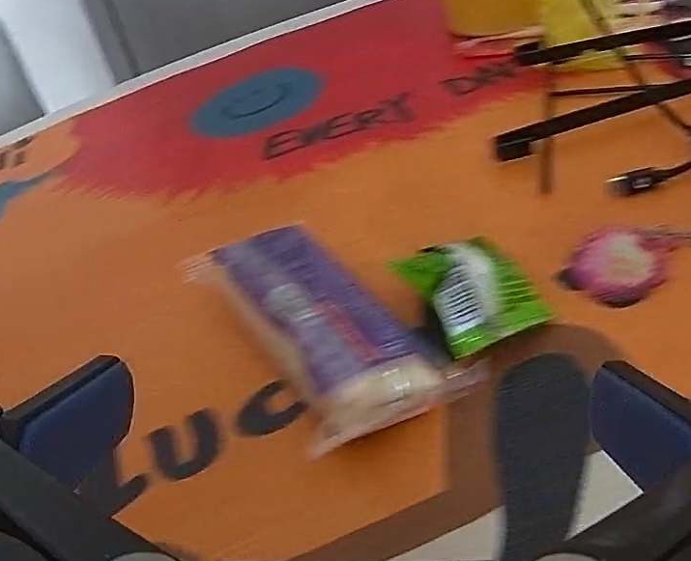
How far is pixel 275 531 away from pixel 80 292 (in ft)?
0.63

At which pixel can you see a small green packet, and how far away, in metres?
(472,296), 0.256 metres

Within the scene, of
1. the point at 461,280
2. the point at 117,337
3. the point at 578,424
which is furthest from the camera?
the point at 117,337

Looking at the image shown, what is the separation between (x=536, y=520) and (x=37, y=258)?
1.047ft

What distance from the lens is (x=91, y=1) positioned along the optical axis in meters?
1.77

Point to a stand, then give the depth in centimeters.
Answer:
[646,103], 35.2 centimeters

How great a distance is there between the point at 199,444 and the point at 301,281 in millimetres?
75

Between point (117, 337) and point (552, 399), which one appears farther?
point (117, 337)

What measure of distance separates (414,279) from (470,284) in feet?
0.09

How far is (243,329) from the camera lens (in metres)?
0.31

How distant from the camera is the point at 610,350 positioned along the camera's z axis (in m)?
0.25

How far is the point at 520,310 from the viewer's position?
0.862ft

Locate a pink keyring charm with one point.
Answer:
(617,264)

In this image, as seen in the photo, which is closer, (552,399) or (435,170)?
(552,399)

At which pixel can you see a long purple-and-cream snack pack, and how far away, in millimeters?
(322,340), 249 millimeters

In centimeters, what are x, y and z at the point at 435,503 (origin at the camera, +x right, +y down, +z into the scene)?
(2.9, 7.3, 22.7)

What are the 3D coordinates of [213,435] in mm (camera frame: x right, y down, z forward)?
(-51, 60, 271)

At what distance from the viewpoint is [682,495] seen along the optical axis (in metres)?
0.07

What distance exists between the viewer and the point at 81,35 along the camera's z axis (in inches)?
71.88

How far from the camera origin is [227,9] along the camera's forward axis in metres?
1.92

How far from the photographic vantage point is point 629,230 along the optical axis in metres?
0.29
